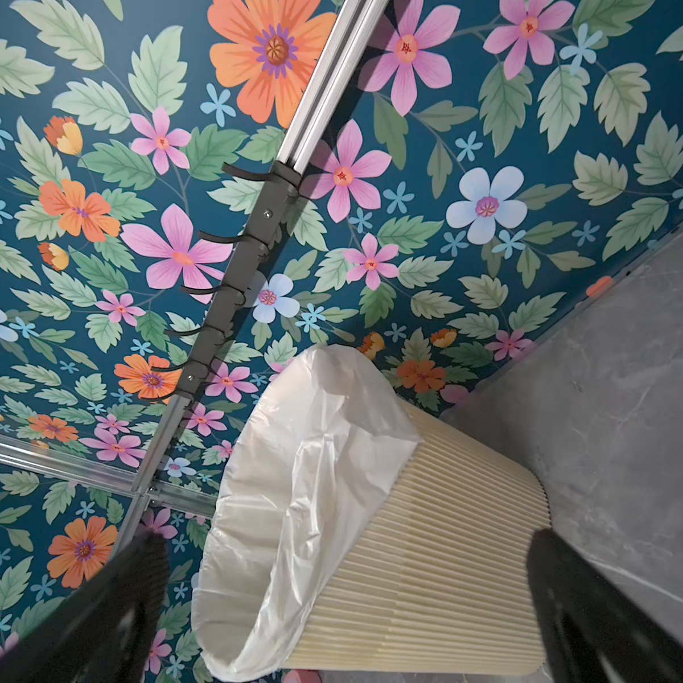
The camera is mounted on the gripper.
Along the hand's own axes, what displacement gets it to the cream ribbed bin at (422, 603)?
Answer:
Right 6.6 cm, down 22.5 cm and forward 11.9 cm
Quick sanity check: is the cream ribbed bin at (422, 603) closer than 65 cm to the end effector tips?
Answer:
Yes
